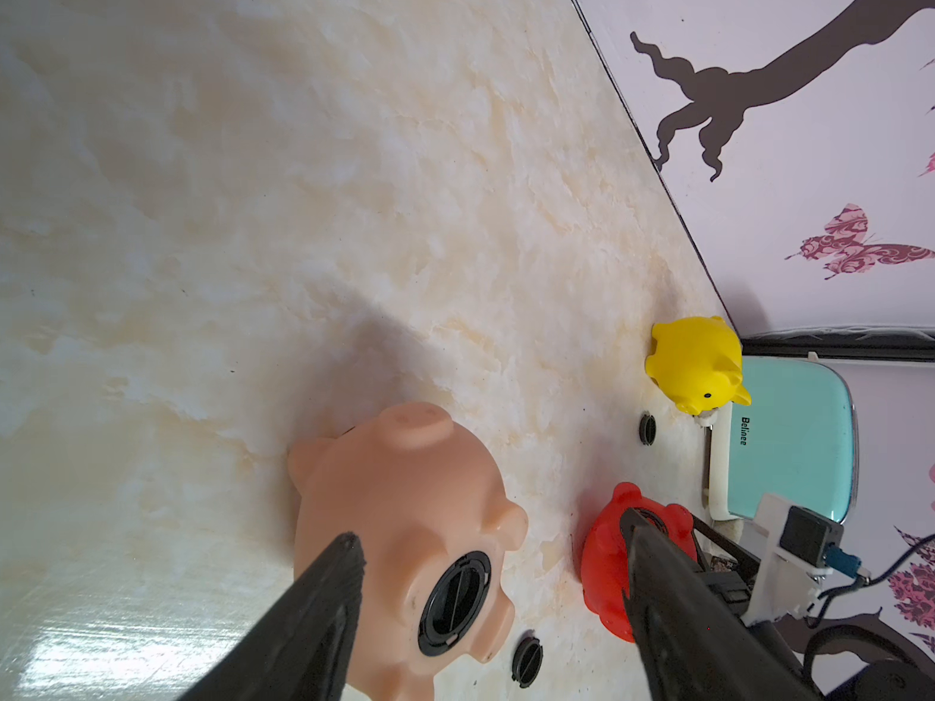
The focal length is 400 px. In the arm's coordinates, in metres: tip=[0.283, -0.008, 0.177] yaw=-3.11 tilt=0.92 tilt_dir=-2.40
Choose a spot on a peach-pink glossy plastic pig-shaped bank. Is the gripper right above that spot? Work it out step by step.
Peach-pink glossy plastic pig-shaped bank: at (406, 484)
Where the gripper would land: (271, 448)
Error right in the image ≈ 0.027 m
Error up in the image ≈ -0.005 m
Image right, in the arm's axes = (cos(yaw), sin(yaw)) = (cos(-3.11), sin(-3.11)) = (-1.000, -0.032)
Image up, in the arm's axes = (-sin(yaw), cos(yaw)) = (0.032, -1.000)
Move = error right × image right + error up × image up = 0.027 × (-1.000, -0.032) + (-0.005) × (0.032, -1.000) = (-0.027, 0.004) m
Target = tip + move = (0.283, -0.008) + (-0.027, 0.004) = (0.256, -0.004) m
Length of the move = √((-0.027)² + 0.004²) = 0.027 m
Lined up (within 0.02 m)? 0.027 ≥ 0.02, so no
